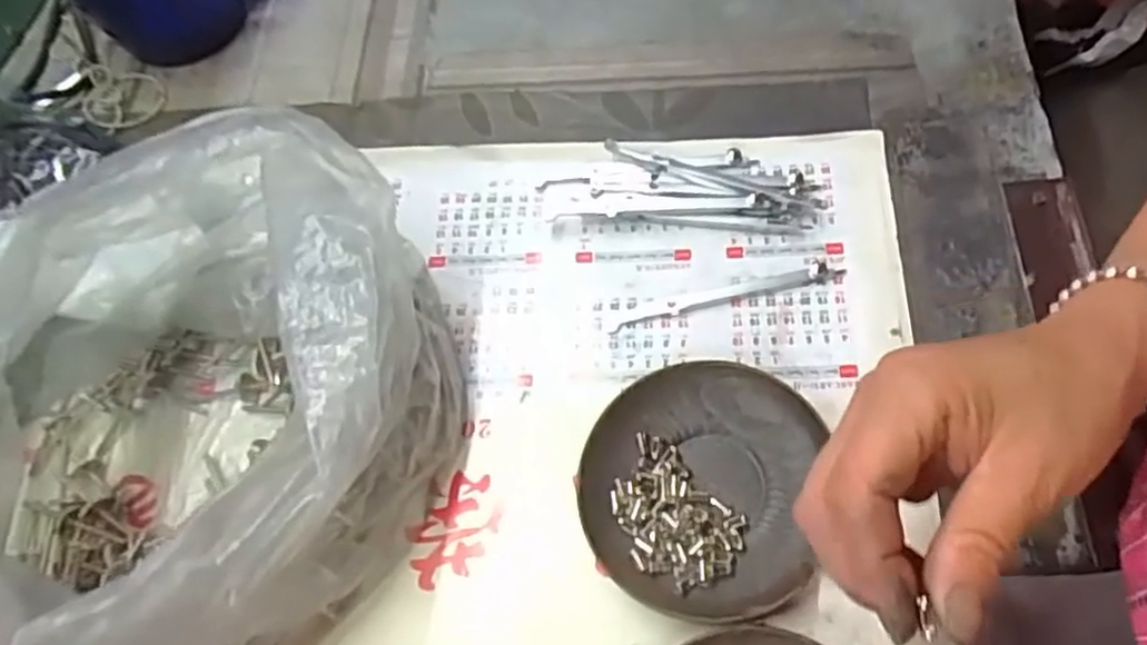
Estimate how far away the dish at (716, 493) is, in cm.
36.3
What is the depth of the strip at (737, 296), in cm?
41.3
